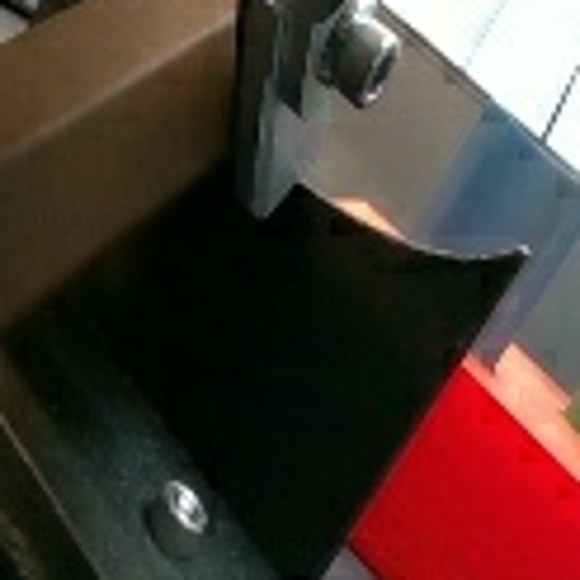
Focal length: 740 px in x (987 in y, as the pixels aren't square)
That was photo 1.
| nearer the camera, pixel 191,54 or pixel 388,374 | Pixel 191,54 |
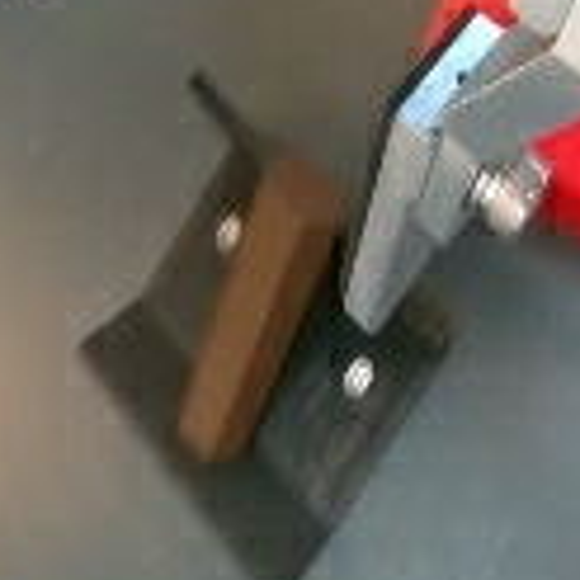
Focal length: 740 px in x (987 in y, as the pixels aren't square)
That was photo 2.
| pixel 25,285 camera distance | 0.371 meters |
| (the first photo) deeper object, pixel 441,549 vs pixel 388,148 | Pixel 388,148 |
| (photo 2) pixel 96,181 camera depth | 0.369 meters |
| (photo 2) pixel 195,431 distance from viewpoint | 0.311 meters |
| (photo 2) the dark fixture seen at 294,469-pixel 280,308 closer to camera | Pixel 280,308 |
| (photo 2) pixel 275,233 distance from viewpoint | 0.264 meters |
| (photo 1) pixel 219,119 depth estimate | 0.130 meters |
